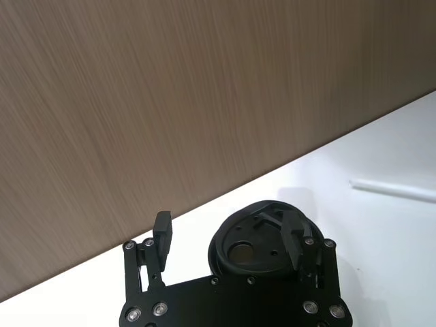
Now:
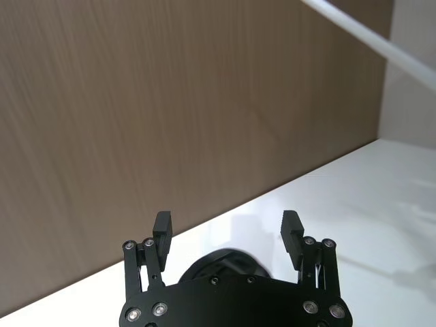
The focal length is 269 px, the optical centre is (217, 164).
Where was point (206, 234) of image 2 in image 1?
[247, 196]
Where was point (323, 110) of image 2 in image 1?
[379, 51]
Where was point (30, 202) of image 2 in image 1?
[67, 165]
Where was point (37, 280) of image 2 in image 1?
[84, 241]
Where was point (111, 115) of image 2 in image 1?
[136, 70]
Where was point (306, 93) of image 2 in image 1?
[357, 31]
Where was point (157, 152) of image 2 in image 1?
[188, 109]
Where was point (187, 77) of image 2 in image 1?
[215, 21]
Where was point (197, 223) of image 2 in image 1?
[237, 185]
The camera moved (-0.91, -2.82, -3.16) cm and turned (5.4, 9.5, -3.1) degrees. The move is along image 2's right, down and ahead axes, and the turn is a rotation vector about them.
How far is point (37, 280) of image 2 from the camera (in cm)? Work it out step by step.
Match in image 1: (84, 241)
Lens distortion: small
With the camera's turn undone = (84, 241) rotated by (-5.4, -9.5, 3.1) degrees = (12, 270)
Shift in x = 12 - 37 = -25 px
Pixels from centre = 12 - 217 = -205 px
Depth = (focal length · move right - pixels from centre · move ahead) / shift = (269 · (-0.91) - (-205) · (-3.16)) / (-25) = (-244.79 - 647.8) / (-25) = -892.59 / (-25) = 35.7 cm
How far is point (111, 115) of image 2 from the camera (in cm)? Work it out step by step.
Match in image 1: (136, 70)
Lens distortion: small
With the camera's turn undone = (136, 70) rotated by (-5.4, -9.5, 3.1) degrees = (92, 87)
Shift in y = 87 - 115 = -28 px
Pixels from centre = 87 - 164 = -77 px
Depth = (focal length · move down - pixels from centre · move ahead) / shift = (269 · (-2.82) - (-77) · (-3.16)) / (-28) = (-758.58 - 243.32) / (-28) = -1001.9 / (-28) = 35.8 cm
